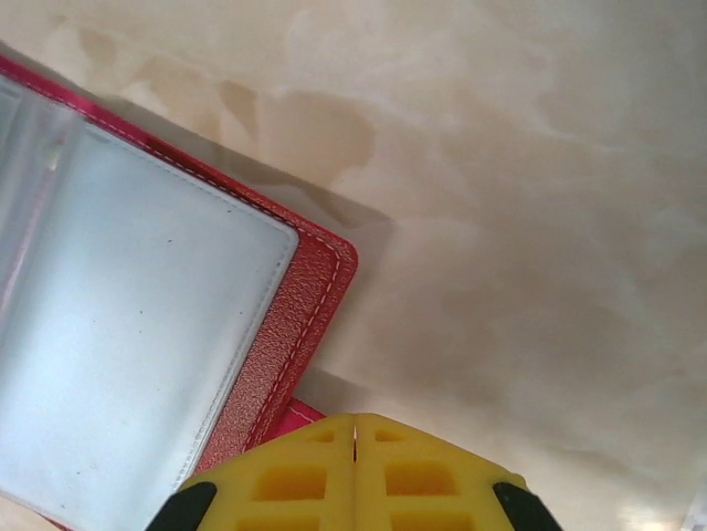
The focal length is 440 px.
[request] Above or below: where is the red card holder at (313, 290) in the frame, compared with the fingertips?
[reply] above
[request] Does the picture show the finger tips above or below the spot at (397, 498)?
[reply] above
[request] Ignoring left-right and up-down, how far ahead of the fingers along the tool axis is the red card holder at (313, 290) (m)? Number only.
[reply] 0.028
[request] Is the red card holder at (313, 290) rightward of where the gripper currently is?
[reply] no
